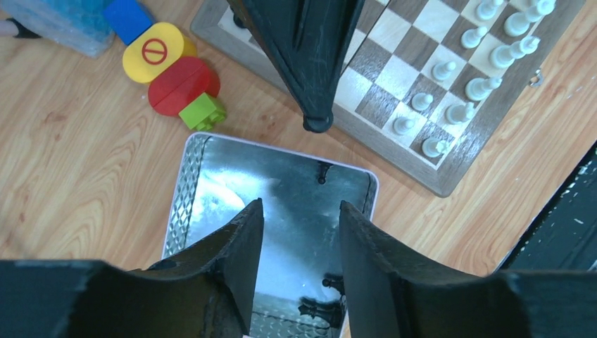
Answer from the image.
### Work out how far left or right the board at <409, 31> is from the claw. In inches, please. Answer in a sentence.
It comes to 3.7 inches to the right.

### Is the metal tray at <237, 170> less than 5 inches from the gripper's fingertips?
No.

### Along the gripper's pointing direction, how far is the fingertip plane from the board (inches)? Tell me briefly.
Estimated 7.4 inches.

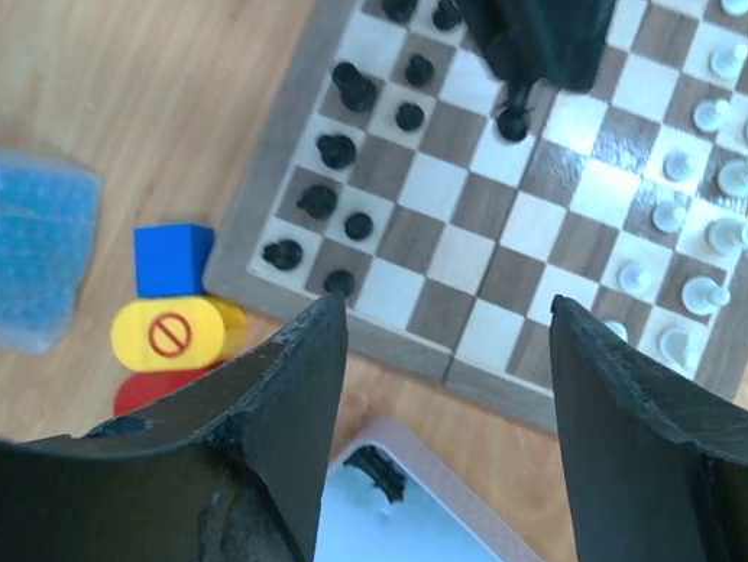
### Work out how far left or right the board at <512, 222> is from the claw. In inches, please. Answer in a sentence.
It comes to 1.3 inches to the right.

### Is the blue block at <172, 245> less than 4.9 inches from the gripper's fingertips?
No.

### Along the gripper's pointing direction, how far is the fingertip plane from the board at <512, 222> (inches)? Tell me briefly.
Estimated 5.3 inches.

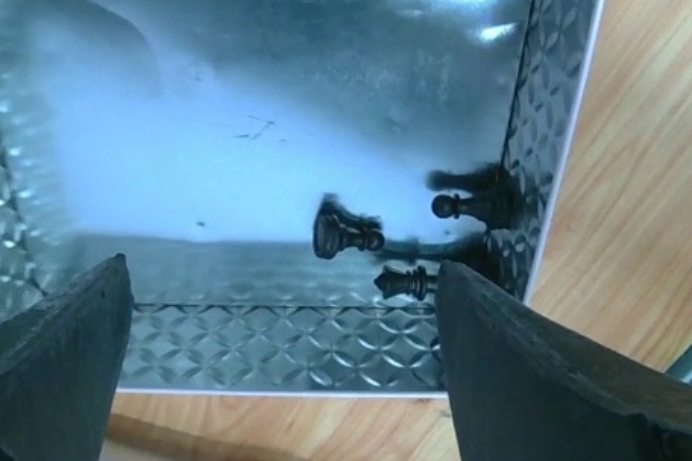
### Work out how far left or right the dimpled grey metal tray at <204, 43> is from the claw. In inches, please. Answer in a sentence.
It comes to 1.0 inches to the left.

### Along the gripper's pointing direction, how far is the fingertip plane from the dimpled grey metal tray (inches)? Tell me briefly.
Estimated 3.4 inches.

